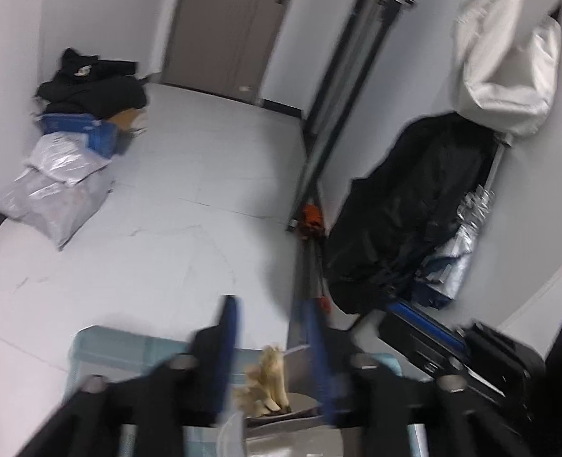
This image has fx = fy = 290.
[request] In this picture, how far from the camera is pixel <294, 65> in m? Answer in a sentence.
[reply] In camera coordinates, pixel <294, 65> has a depth of 2.08 metres.
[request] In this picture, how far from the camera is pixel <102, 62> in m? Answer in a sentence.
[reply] In camera coordinates, pixel <102, 62> has a depth of 0.91 metres.
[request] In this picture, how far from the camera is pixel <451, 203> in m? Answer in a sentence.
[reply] In camera coordinates, pixel <451, 203> has a depth of 0.42 metres.
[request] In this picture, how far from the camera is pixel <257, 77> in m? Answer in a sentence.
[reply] In camera coordinates, pixel <257, 77> has a depth of 2.15 metres.
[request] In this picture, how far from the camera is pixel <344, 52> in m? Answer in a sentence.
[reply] In camera coordinates, pixel <344, 52> has a depth of 1.75 metres.
